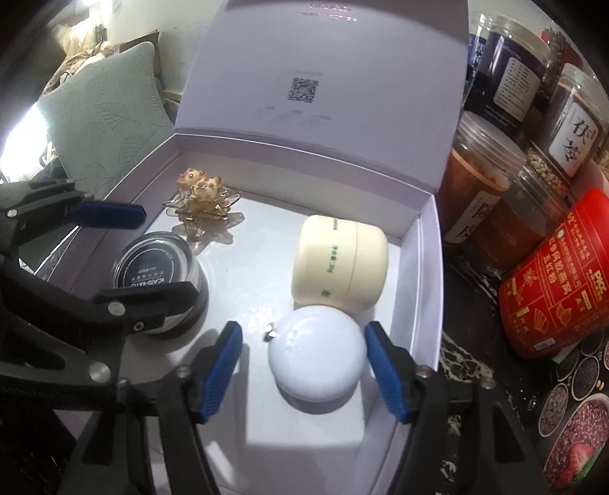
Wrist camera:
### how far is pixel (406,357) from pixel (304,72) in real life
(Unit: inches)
7.2

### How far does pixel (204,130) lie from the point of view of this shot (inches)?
6.2

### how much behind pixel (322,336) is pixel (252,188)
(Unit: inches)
3.5

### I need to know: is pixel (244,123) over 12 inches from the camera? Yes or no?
No

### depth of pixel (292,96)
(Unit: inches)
5.3

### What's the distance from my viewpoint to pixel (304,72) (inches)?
4.9

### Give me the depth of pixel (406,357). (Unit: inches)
3.2

